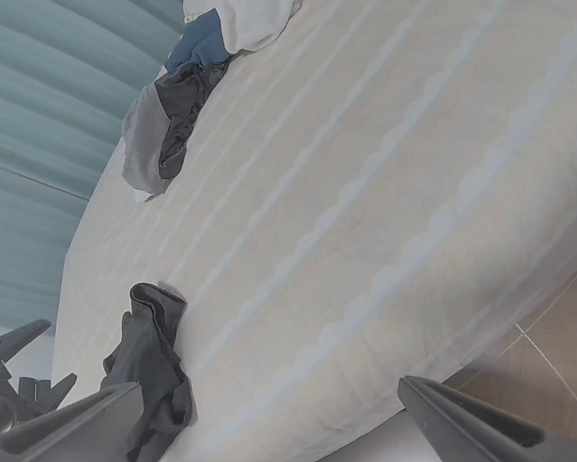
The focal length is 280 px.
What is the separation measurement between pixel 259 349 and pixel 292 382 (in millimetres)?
44

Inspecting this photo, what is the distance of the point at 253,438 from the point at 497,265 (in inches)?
9.67

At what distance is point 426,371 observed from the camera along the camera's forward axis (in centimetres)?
18.3

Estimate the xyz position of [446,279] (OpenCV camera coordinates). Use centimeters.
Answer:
(10.2, 3.0, 16.7)

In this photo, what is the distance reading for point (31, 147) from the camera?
1.249 m

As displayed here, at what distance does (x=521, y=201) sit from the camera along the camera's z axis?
0.472ft

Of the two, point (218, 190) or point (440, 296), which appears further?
point (218, 190)

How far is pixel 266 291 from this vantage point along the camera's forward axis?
0.259 metres

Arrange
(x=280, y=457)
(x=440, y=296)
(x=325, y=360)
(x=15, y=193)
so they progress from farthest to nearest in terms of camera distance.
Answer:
(x=15, y=193), (x=280, y=457), (x=325, y=360), (x=440, y=296)

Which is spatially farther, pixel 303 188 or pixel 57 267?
pixel 57 267

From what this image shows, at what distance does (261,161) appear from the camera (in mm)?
333

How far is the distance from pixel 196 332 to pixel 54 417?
0.276 m

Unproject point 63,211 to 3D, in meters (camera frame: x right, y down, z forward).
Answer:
(-1.525, -0.153, 1.576)

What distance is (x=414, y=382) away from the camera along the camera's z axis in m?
0.085

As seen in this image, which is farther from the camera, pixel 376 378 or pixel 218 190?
pixel 218 190

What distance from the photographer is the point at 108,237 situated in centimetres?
73.9

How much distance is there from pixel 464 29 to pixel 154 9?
5.444 ft

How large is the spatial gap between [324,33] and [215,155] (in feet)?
0.769

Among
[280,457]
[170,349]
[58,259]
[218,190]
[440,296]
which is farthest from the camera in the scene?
[58,259]

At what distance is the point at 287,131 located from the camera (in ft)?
1.044

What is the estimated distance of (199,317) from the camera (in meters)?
0.315

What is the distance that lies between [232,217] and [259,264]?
8.6 cm

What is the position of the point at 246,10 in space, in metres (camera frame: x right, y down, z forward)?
(-0.061, -0.365, 0.394)
